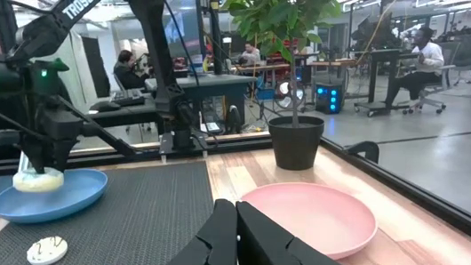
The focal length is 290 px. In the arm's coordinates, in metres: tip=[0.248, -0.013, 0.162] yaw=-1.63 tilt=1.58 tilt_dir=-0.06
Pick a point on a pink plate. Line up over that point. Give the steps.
Pink plate: at (312, 213)
Going straight down, the gripper lands: below the image
Offset right in the image ≈ 0.146 m
Offset up in the image ≈ 0.293 m
Image right, in the arm's axes = (cos(yaw), sin(yaw)) = (cos(-1.63), sin(-1.63)) = (-0.059, -0.998)
Image up, in the arm's axes = (-sin(yaw), cos(yaw)) = (0.998, -0.059)
Move = offset right * image right + offset up * image up = 0.146 * (-0.059, -0.998) + 0.293 * (0.998, -0.059) = (0.284, -0.163) m
Target = tip + move = (0.248, -0.013) + (0.284, -0.163) = (0.532, -0.176) m
Length of the move = sqrt(0.284^2 + (-0.163)^2) = 0.327 m
Lined up already (within 0.02 m)? 0.327 >= 0.02, so no
